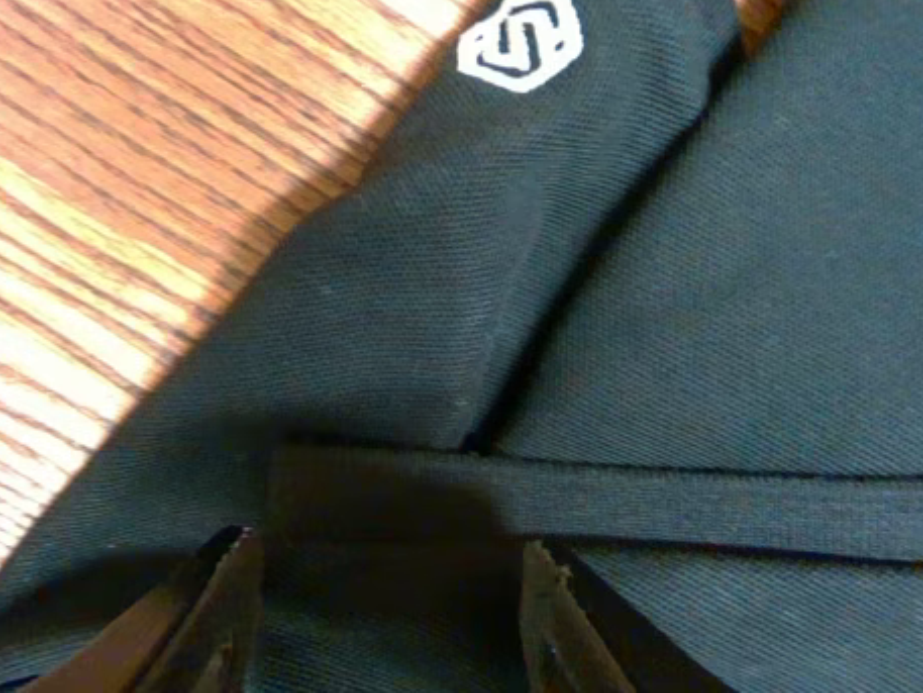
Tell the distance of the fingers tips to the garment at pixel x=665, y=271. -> ~63 millimetres
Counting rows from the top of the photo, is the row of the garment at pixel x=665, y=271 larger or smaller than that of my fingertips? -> smaller
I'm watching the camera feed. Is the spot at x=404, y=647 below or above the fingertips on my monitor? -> below
